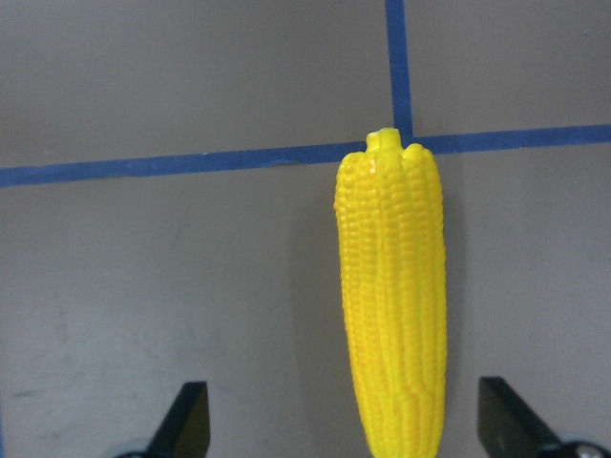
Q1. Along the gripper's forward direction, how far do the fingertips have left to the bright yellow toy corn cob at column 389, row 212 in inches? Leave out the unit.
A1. 1.5

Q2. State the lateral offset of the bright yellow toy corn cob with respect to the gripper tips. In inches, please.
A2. 0.9 to the right

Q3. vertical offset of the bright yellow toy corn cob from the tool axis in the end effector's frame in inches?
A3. 2.4 up

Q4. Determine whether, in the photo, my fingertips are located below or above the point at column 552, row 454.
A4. above

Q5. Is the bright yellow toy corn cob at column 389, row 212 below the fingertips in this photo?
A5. no

